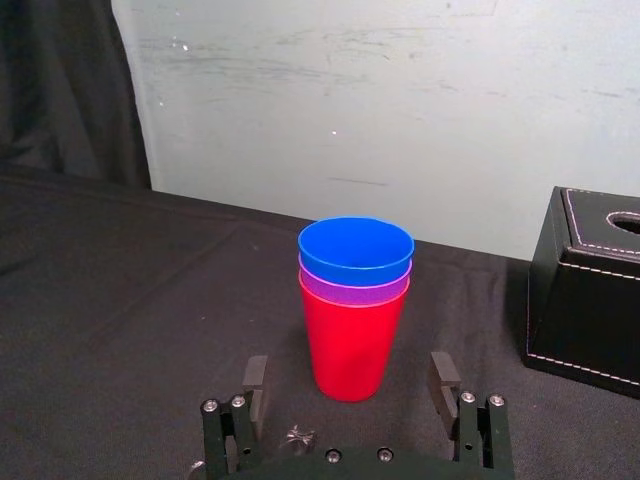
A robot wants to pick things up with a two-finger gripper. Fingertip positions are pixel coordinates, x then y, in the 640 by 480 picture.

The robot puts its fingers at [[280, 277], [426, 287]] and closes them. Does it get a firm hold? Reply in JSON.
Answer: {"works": true}

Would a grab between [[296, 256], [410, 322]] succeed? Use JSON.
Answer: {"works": true}

